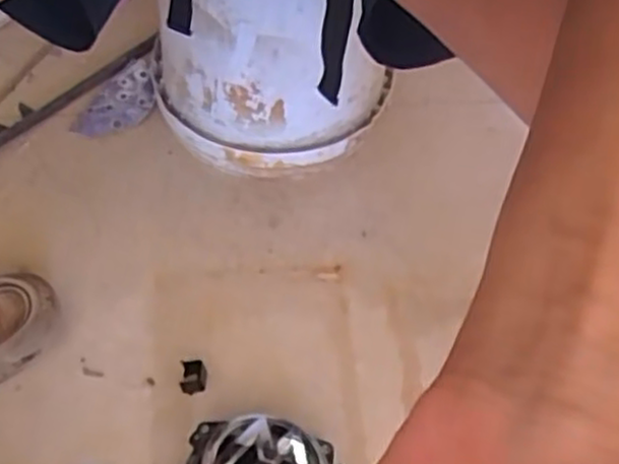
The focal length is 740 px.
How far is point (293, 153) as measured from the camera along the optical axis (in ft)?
2.84

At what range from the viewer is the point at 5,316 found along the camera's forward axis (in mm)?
735

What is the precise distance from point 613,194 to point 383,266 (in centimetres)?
63.9

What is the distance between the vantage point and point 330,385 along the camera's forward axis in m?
0.76

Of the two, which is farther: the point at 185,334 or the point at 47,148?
the point at 47,148

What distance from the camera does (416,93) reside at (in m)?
1.00

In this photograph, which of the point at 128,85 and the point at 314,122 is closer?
the point at 314,122

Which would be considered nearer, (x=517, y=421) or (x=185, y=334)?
(x=517, y=421)

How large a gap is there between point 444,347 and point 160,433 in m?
0.31

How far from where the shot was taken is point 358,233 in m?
0.87

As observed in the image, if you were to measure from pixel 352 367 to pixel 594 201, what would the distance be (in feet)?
1.93

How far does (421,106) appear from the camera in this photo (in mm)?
993

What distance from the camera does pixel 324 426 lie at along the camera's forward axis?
73.5 cm

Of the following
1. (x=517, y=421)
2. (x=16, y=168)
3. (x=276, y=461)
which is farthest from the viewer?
(x=16, y=168)

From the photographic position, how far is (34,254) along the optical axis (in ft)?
2.68

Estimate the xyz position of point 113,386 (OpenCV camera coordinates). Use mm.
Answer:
(-197, 155, 739)

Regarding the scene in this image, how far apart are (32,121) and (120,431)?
16.76 inches

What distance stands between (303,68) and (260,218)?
0.630ft

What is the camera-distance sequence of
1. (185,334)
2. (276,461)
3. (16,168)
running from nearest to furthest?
1. (276,461)
2. (185,334)
3. (16,168)

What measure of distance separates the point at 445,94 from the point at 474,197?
163 millimetres

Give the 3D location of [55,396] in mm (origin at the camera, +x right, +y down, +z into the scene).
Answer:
(-252, 163, 727)

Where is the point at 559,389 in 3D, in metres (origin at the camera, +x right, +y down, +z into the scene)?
(0.058, 0.037, 0.178)

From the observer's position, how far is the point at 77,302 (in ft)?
2.57
